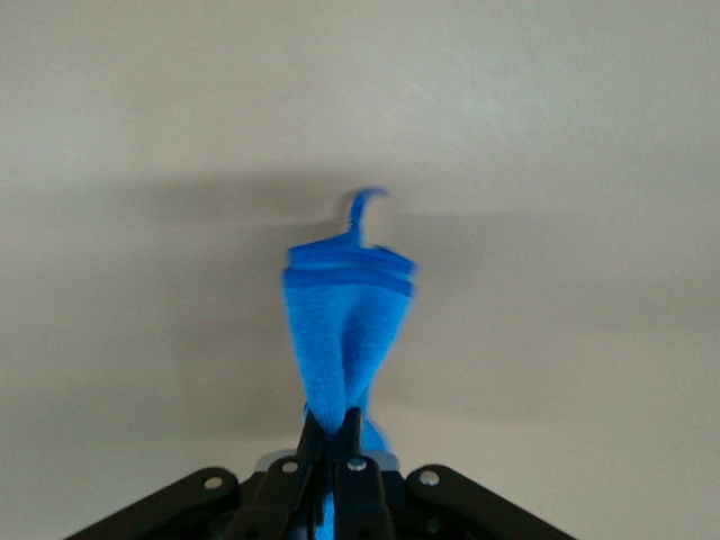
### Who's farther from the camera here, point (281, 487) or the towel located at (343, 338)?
towel located at (343, 338)

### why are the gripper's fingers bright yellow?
They aren't, they're black.

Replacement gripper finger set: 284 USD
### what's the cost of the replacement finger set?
284 USD

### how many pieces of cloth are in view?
There is one piece of cloth.

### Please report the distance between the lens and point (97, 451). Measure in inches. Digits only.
11.1

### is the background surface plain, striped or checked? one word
Plain

